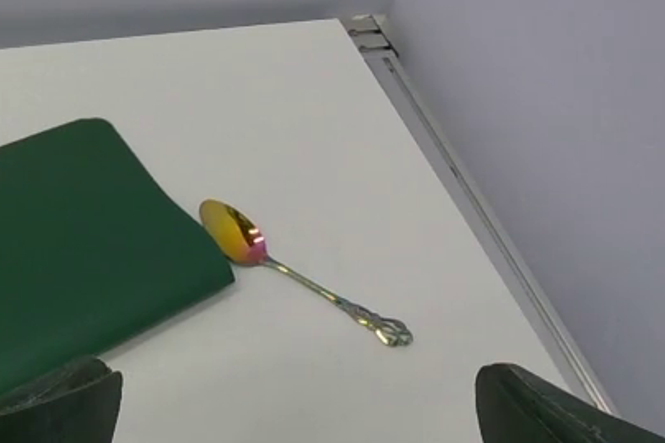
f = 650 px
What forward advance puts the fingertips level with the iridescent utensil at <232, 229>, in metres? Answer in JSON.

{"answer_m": 0.297}

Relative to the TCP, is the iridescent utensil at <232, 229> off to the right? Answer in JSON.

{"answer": false}

